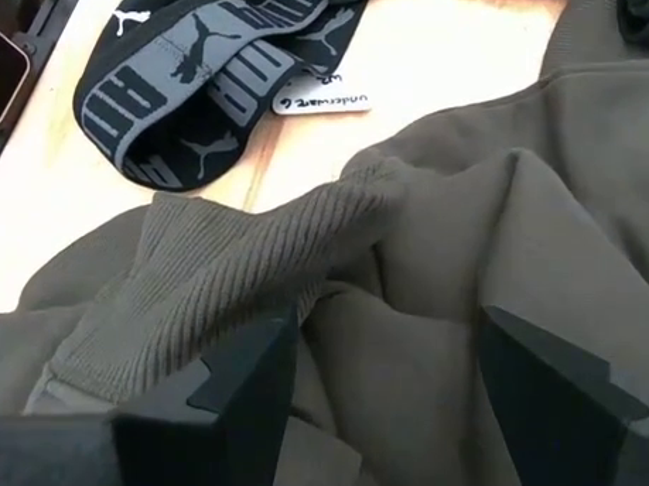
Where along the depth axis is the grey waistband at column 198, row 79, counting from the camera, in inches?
approximately 7.8 in
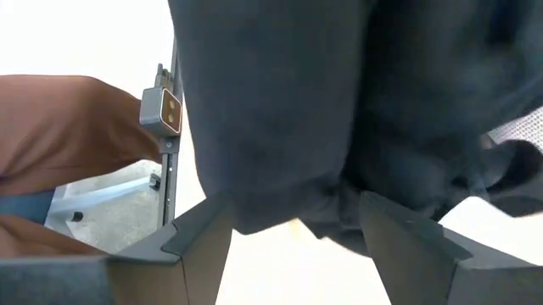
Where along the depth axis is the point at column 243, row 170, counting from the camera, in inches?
approximately 4.8 in
